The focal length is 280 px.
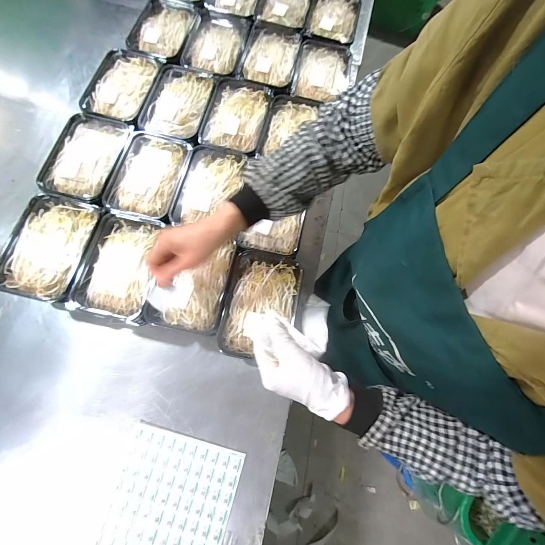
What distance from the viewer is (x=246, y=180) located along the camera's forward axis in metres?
0.376

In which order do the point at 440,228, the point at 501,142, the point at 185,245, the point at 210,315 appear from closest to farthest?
the point at 501,142
the point at 440,228
the point at 185,245
the point at 210,315

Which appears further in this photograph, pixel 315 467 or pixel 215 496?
pixel 315 467

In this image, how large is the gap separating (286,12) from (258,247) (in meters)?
0.608

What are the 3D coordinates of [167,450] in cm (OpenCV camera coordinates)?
(-19.2, 32.6, 52.0)

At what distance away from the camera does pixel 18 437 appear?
0.514 meters

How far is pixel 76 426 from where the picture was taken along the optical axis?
1.714 ft

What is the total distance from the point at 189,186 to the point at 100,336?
0.348m

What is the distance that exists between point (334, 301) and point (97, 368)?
1.581 feet

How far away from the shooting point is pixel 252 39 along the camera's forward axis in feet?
2.184

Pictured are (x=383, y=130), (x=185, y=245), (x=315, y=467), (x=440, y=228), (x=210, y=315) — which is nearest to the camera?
(x=440, y=228)

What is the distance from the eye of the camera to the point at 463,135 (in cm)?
21.2

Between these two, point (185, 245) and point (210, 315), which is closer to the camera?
point (185, 245)

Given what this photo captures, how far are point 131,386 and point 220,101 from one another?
2.008 ft

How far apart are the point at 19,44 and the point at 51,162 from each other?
810 mm

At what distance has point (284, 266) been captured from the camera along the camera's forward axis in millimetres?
507

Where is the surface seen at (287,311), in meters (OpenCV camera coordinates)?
(0.026, 0.066, 0.484)

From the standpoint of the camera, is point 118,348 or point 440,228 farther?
point 118,348

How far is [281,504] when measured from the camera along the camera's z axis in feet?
3.802

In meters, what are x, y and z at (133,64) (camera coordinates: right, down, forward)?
(-0.299, -0.448, 0.611)

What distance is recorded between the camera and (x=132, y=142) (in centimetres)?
55.7

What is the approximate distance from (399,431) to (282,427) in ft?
0.931

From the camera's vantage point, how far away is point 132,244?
504mm
